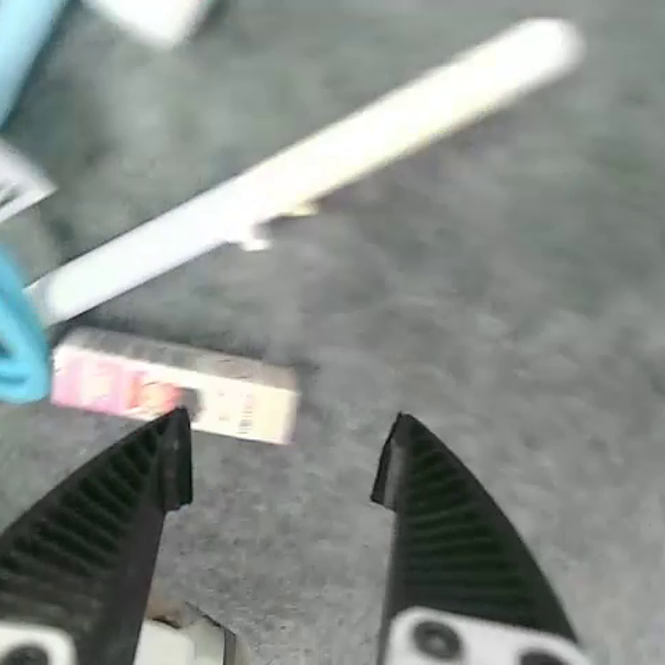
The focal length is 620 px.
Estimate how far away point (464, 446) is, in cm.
17.3
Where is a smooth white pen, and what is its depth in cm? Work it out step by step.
Pixel: (539, 49)
Edge pixels: (294, 146), (319, 195)
Size in the image = √((319 - 294)² + (195 - 146)²) = 55 px
True size ≈ 1.2 cm
Depth = focal length × true size / size in the image = 620 × 1.2 / 55 = 13.5 cm
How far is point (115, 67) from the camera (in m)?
0.137
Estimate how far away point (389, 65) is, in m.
0.135
